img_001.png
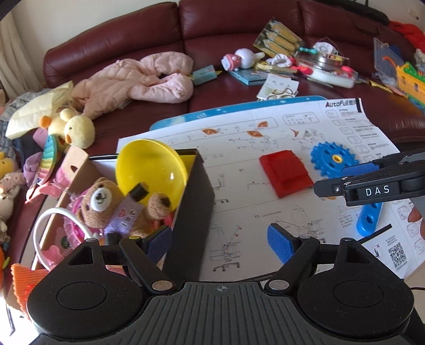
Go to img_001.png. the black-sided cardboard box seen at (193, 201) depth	243 mm.
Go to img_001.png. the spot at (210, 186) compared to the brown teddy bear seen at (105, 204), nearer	The brown teddy bear seen at (105, 204).
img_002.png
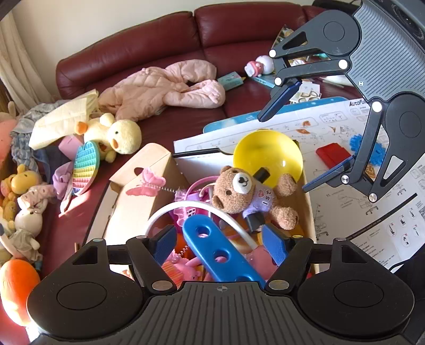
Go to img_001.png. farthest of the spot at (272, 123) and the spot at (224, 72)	The spot at (224, 72).
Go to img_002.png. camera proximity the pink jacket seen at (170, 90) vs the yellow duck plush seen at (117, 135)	The yellow duck plush.
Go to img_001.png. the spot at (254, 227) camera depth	319 mm.
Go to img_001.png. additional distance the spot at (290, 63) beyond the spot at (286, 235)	648 mm.
